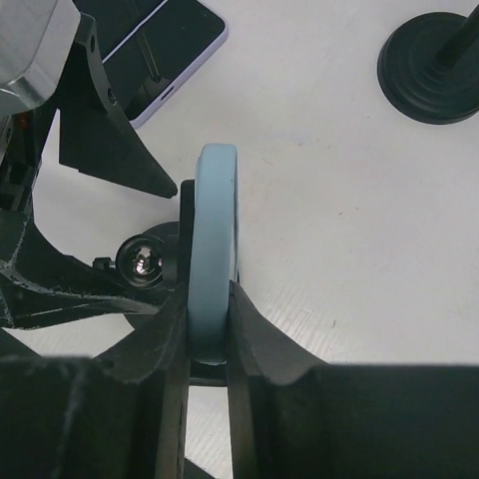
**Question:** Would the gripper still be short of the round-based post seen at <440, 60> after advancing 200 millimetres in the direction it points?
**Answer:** yes

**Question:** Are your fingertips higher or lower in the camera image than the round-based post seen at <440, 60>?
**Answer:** The fingertips are lower in the camera image.

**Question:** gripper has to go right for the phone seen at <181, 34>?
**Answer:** no

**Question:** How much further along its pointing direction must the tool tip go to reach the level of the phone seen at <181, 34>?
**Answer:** Something like 0.331 metres.

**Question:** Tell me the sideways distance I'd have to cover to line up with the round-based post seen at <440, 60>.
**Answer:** Approximately 0.216 metres to the right.

